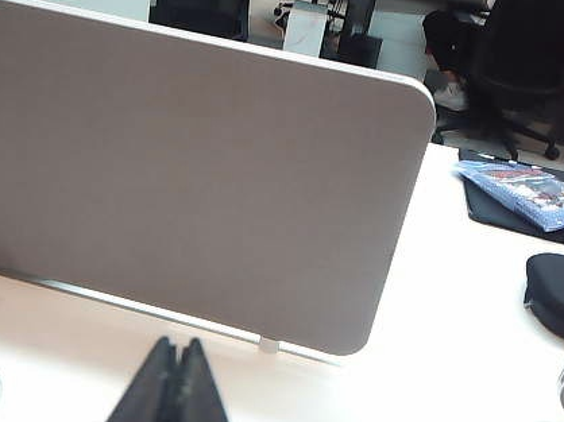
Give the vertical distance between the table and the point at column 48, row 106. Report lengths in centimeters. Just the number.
24
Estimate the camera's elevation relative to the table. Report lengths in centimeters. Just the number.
51
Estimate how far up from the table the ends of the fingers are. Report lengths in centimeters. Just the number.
44
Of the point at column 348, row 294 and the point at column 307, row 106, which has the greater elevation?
point at column 307, row 106
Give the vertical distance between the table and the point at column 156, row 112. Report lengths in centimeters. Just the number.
26
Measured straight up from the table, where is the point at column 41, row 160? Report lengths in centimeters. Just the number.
18
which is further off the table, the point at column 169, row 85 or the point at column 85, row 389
point at column 169, row 85
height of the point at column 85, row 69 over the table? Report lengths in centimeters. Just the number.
29
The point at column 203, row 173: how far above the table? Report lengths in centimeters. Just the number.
21
